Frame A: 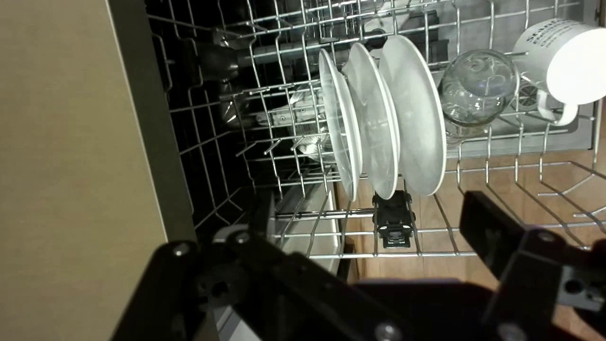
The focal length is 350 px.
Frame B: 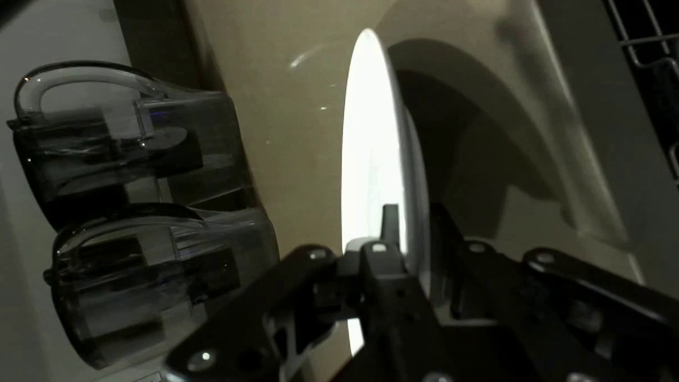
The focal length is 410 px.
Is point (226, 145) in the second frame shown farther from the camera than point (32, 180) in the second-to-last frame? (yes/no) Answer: yes
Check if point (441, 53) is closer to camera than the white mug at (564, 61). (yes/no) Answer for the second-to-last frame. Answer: no
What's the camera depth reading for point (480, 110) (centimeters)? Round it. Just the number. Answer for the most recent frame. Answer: 19
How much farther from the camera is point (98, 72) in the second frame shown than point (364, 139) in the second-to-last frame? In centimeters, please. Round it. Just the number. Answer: 11
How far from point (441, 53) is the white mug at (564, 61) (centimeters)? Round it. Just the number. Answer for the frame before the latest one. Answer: 15
